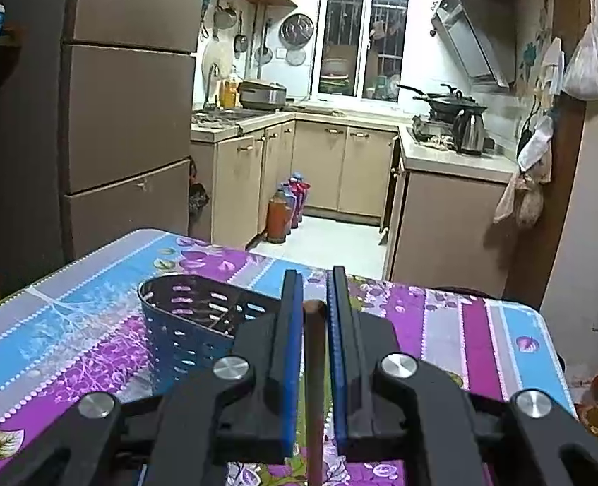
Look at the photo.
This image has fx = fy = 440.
(1) Give me the depth of the surface at x=370, y=133. Use meters.
Solution: 3.06
(2) Which is nearer to us in this shot, the surface at x=71, y=9 or the surface at x=142, y=43?
Solution: surface at x=71, y=9
(3) Please report the distance between the lens and the surface at x=416, y=224. Use meters.
Solution: 1.73
